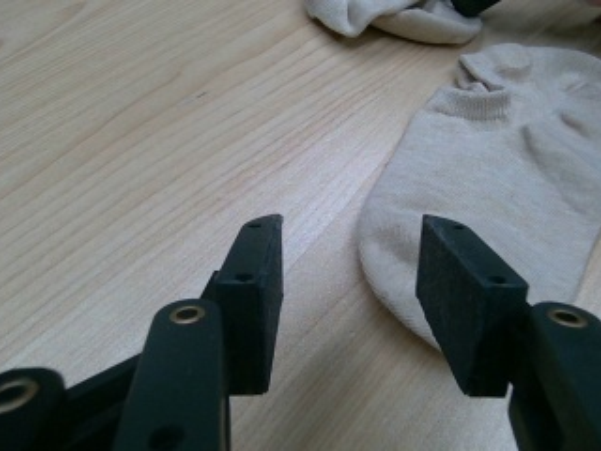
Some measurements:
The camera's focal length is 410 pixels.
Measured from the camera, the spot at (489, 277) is 73 mm away.
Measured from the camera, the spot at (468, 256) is 80 mm away.
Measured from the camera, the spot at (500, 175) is 166 mm away.
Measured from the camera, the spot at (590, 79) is 196 mm away.
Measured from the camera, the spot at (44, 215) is 164 mm away.
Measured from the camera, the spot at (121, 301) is 144 mm away.
